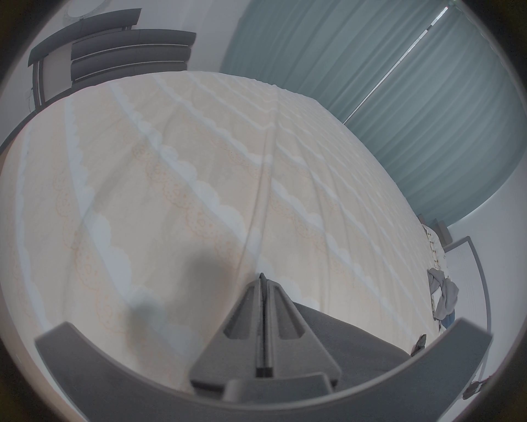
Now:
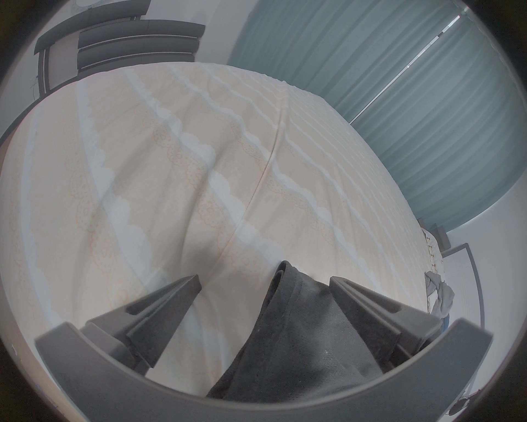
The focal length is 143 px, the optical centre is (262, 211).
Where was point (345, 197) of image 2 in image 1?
[338, 200]
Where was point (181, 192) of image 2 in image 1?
[159, 208]
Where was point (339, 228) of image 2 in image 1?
[331, 234]
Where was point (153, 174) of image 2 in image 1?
[132, 191]
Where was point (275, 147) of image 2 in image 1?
[260, 154]
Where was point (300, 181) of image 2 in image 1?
[287, 187]
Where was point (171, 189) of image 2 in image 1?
[149, 206]
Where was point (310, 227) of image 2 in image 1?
[298, 235]
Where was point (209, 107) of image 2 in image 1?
[192, 116]
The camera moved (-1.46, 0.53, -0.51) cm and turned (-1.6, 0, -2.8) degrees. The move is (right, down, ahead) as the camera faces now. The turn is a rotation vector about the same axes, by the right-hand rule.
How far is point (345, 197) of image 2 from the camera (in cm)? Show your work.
Same point in image 1: (338, 200)
Lens distortion: too large to triangulate
Depth: about 20.2 cm
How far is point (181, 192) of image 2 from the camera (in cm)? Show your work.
Same point in image 1: (159, 208)
Lens distortion: too large to triangulate
Depth: about 9.0 cm
